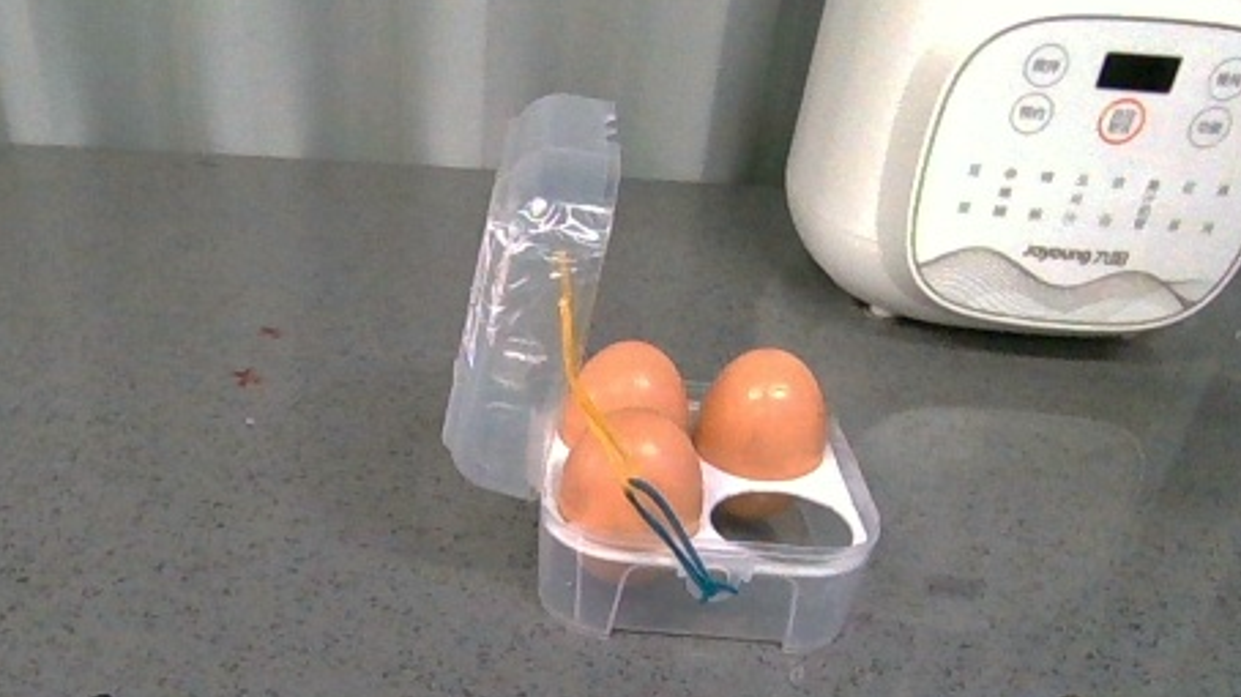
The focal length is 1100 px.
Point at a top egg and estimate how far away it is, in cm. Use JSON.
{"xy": [764, 416], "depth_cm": 33.7}
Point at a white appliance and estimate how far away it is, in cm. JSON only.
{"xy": [1072, 28], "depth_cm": 43.2}
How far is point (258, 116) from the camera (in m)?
0.73
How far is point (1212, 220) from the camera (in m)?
0.47
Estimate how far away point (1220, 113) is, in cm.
44.4
